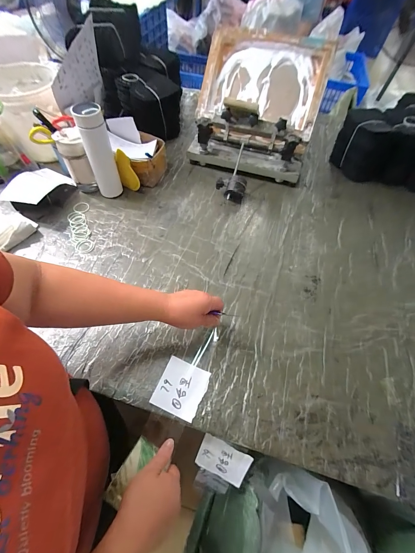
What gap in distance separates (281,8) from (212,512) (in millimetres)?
2563

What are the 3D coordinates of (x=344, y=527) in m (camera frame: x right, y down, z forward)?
(0.225, 0.412, 0.405)

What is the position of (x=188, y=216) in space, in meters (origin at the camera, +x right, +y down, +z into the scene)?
(-0.056, -0.173, 0.711)

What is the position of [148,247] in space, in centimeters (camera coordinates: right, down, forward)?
(-15.5, -7.5, 64.6)

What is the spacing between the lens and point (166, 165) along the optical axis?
788 millimetres

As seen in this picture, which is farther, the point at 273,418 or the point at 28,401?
the point at 273,418

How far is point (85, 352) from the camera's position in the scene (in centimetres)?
48.8

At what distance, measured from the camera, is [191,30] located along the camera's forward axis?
203.1 cm

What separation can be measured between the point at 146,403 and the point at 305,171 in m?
0.810

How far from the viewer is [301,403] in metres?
0.452

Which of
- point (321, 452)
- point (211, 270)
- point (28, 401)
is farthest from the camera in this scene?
point (211, 270)

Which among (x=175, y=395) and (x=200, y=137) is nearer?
(x=175, y=395)

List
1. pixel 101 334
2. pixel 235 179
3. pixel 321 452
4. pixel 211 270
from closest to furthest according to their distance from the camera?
pixel 321 452, pixel 101 334, pixel 211 270, pixel 235 179

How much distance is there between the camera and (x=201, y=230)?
0.692 m

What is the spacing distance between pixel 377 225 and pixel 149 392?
0.760m

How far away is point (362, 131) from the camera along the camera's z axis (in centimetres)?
72.2

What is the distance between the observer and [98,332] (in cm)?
51.1

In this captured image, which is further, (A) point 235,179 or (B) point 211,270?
(A) point 235,179

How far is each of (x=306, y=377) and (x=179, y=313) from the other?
280 millimetres

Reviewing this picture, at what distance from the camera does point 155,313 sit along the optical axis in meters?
0.421

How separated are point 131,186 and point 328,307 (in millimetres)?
637

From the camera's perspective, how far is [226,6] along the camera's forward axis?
5.851 feet

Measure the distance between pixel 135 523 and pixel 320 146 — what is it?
3.589ft
